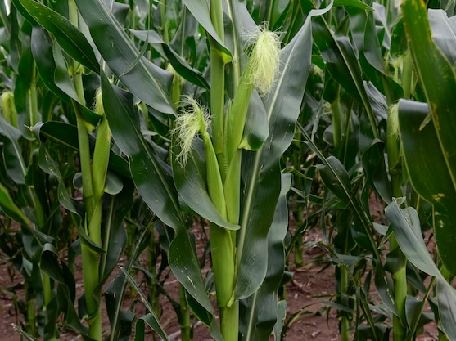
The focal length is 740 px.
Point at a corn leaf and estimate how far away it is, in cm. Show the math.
Position in the image: (269, 162)
Endpoints: (237, 297), (313, 10)
Size in pixels = sqrt((313 - 237)^2 + (297 - 10)^2) = 297 px
True size ≈ 53.6 cm
Depth = focal length * true size / size in pixels = 740 * 53.6 / 297 = 133.5 cm
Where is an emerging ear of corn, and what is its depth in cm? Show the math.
Position in the image: (251, 81)
Endpoints: (227, 158), (271, 32)
Size in pixels = sqrt((271 - 227)^2 + (158 - 32)^2) = 133 px
True size ≈ 22.2 cm
Depth = focal length * true size / size in pixels = 740 * 22.2 / 133 = 123.5 cm
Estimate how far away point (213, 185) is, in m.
1.254
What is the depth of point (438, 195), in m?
0.972
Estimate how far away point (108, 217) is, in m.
1.601
